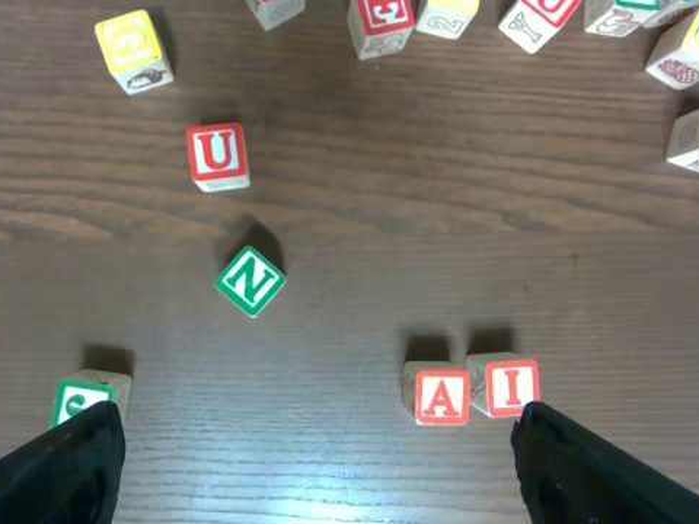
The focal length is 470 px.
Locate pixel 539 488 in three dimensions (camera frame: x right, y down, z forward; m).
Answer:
(0.033, 0.040, 0.085)

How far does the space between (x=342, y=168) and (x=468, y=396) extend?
152 mm

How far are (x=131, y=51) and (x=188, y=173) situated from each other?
2.85 inches

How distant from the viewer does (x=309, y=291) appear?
11.31 inches

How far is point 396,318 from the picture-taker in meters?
0.29

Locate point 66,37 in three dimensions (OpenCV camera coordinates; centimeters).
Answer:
(-17.2, -13.7, 27.4)

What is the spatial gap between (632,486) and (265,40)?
0.29 m

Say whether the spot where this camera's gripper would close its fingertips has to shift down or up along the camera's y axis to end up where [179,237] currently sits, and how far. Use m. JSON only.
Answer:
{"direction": "up", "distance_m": 0.048}

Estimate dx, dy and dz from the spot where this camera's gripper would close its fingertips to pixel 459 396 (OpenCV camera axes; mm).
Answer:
(68, 41, 171)

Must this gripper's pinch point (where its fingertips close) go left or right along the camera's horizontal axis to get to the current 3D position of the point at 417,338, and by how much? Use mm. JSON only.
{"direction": "right", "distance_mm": 49}

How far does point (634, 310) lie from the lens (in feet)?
1.03

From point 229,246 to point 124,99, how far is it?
110 mm

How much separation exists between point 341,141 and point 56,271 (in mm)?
188

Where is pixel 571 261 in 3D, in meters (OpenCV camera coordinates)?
(0.140, 0.000, 0.310)

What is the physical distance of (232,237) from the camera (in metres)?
0.28

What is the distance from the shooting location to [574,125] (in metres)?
0.31

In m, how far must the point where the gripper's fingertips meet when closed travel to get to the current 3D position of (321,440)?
0.20

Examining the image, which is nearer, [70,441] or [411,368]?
[70,441]

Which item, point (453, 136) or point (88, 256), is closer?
point (88, 256)

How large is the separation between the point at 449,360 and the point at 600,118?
0.607 feet

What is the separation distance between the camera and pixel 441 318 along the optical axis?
29.8cm

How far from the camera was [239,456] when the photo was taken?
27.8 cm

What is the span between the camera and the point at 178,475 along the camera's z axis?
272mm

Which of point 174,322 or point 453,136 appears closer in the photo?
point 174,322

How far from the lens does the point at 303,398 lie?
284mm
